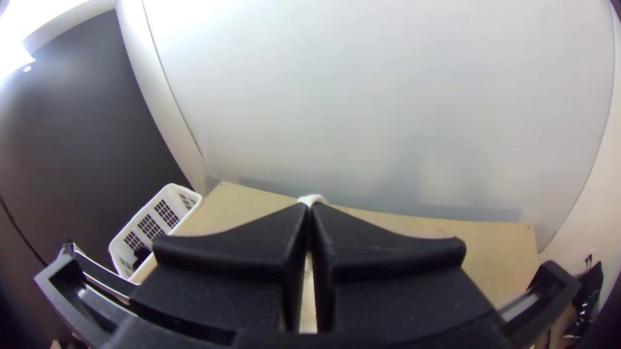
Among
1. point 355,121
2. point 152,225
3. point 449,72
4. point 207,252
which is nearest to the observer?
point 207,252

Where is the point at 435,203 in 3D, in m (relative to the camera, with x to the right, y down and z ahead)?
(0.419, 0.185, 0.646)

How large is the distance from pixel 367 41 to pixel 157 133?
1.67 meters

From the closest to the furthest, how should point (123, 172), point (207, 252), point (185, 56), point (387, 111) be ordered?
point (207, 252)
point (387, 111)
point (185, 56)
point (123, 172)

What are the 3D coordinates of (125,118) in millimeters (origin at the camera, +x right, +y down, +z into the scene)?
(-1373, -220, 1213)

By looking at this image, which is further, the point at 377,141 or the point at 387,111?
the point at 377,141

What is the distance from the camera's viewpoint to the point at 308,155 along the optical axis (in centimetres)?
80.2

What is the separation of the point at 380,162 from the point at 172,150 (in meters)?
1.56

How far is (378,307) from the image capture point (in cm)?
3.1

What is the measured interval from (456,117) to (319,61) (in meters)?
0.40

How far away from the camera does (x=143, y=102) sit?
4.334 ft

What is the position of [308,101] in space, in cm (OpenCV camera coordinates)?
(-0.8, -14.4, 67.1)

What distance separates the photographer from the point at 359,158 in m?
0.70

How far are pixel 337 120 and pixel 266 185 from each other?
55.9 cm

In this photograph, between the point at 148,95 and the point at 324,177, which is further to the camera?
the point at 148,95

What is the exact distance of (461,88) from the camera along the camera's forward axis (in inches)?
17.04

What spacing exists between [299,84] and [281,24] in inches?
7.56

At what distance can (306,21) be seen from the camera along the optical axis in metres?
0.52

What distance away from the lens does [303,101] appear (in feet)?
2.23

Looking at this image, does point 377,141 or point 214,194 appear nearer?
point 377,141

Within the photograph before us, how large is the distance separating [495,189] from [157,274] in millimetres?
775

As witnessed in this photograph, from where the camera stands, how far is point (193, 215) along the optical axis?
0.80 meters

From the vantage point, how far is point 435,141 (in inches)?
21.41
